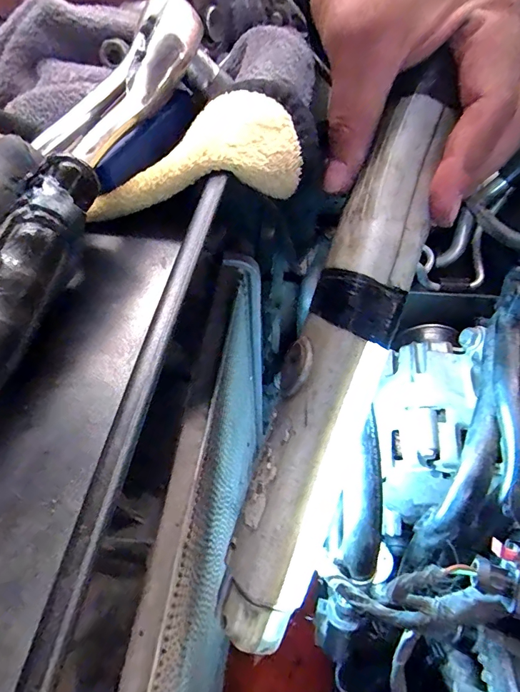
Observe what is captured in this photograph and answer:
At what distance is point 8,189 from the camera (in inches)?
5.95

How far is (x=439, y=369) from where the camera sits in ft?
0.990

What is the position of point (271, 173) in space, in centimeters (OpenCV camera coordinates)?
(0.4, -6.7, 16.3)

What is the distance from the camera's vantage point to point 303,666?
0.713m

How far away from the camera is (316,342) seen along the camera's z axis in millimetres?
208

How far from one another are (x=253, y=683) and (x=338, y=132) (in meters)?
0.864

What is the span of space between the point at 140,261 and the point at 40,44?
120 mm

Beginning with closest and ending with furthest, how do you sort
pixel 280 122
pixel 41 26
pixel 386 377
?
pixel 280 122 → pixel 41 26 → pixel 386 377

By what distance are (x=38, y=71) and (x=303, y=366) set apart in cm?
18.6

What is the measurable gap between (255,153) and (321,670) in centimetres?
83.0

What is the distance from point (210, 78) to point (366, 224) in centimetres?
10.1

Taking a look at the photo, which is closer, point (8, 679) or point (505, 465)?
point (8, 679)

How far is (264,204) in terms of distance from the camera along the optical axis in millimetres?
339

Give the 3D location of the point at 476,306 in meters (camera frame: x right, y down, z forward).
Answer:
(0.214, -0.039, 0.414)

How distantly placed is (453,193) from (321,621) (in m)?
0.242

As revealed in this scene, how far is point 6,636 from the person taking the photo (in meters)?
0.099

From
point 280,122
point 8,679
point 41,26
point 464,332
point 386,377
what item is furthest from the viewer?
point 386,377

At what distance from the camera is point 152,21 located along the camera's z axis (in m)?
0.179

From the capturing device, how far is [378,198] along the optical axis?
204 millimetres

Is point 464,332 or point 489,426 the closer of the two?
point 489,426

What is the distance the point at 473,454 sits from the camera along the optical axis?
0.719ft

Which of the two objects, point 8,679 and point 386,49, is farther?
point 386,49

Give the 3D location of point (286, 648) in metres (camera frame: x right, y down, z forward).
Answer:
(0.047, 0.532, 0.733)
